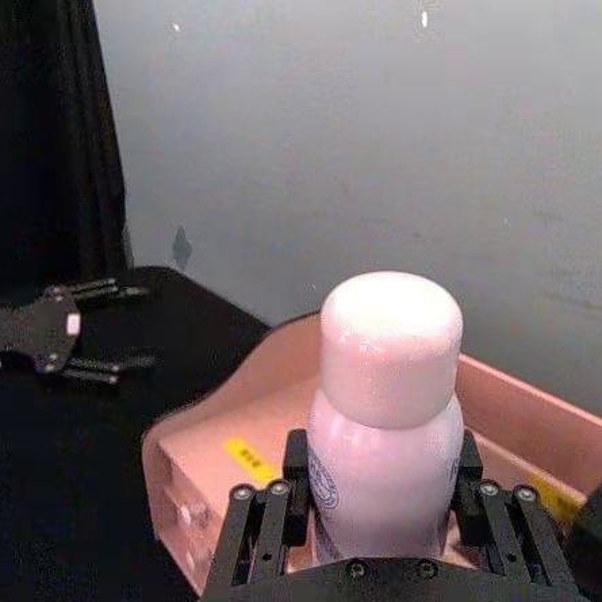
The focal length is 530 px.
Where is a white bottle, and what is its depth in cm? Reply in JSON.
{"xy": [387, 422], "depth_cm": 11.9}
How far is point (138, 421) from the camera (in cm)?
51.7
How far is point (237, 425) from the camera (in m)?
0.375
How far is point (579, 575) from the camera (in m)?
0.224
